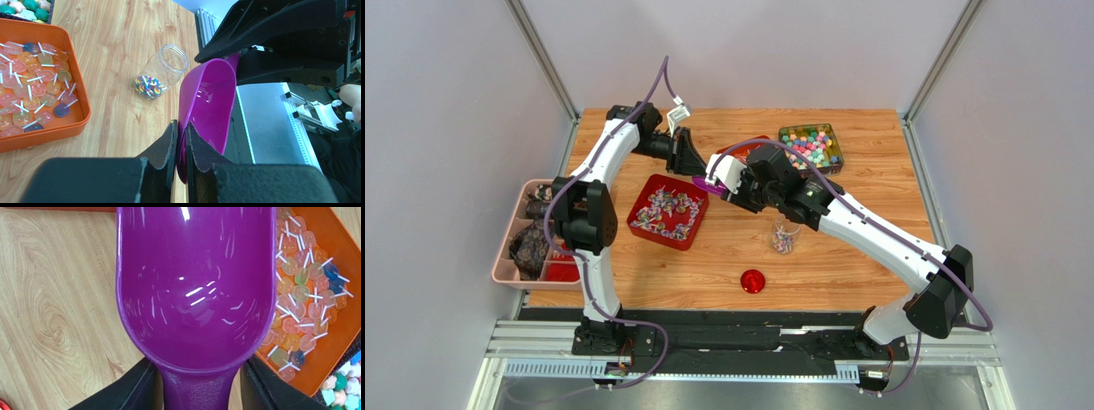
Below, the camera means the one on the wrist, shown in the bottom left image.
how far ahead along the gripper direction is the purple scoop at pixel x=196, y=249
(Unit: m)
0.03 m
